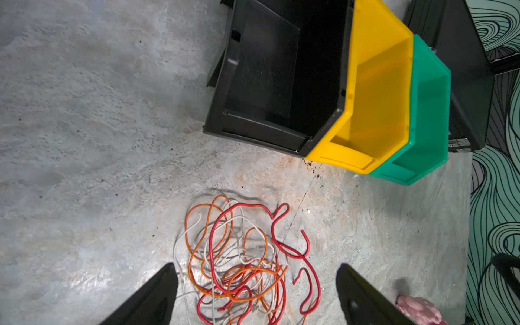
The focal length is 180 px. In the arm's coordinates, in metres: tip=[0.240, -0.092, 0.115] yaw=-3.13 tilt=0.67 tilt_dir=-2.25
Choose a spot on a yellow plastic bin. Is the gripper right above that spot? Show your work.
Yellow plastic bin: at (369, 133)
Spot straight below the gripper: (212, 228)
Error right in the image ≈ 0.225 m
Error up in the image ≈ 0.101 m
Image right, in the arm's axes = (cos(yaw), sin(yaw)) = (cos(-3.13), sin(-3.13)) = (-1.000, -0.012)
Image up, in the arm's axes = (-sin(yaw), cos(yaw)) = (0.012, -1.000)
Move = error right · image right + error up · image up = 0.225 · (-1.000, -0.012) + 0.101 · (0.012, -1.000) = (-0.224, -0.104) m
New position = tip + move = (0.240, -0.092) + (-0.224, -0.104) = (0.016, -0.196) m
Length of the move = √((-0.224)² + (-0.104)²) = 0.247 m
Lined up (within 0.02 m)? 0.247 ≥ 0.02, so no
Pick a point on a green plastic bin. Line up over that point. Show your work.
Green plastic bin: at (423, 153)
Spot straight below the gripper: (212, 228)
Error right in the image ≈ 0.344 m
Error up in the image ≈ 0.077 m
Image right, in the arm's axes = (cos(yaw), sin(yaw)) = (cos(-3.13), sin(-3.13)) = (-1.000, -0.012)
Image up, in the arm's axes = (-sin(yaw), cos(yaw)) = (0.012, -1.000)
Move = error right · image right + error up · image up = 0.344 · (-1.000, -0.012) + 0.077 · (0.012, -1.000) = (-0.343, -0.081) m
New position = tip + move = (0.240, -0.092) + (-0.343, -0.081) = (-0.103, -0.173) m
Length of the move = √((-0.343)² + (-0.081)²) = 0.352 m
Lined up to begin with (within 0.02 m)? 0.352 ≥ 0.02, so no
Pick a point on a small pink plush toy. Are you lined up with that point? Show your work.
Small pink plush toy: at (418, 308)
Spot straight below the gripper: (212, 228)
Error right in the image ≈ 0.351 m
Error up in the image ≈ -0.171 m
Image right, in the arm's axes = (cos(yaw), sin(yaw)) = (cos(-3.13), sin(-3.13)) = (-1.000, -0.012)
Image up, in the arm's axes = (-sin(yaw), cos(yaw)) = (0.012, -1.000)
Move = error right · image right + error up · image up = 0.351 · (-1.000, -0.012) + (-0.171) · (0.012, -1.000) = (-0.353, 0.167) m
New position = tip + move = (0.240, -0.092) + (-0.353, 0.167) = (-0.113, 0.075) m
Length of the move = √((-0.353)² + 0.167²) = 0.391 m
Lined up (within 0.02 m)? 0.391 ≥ 0.02, so no
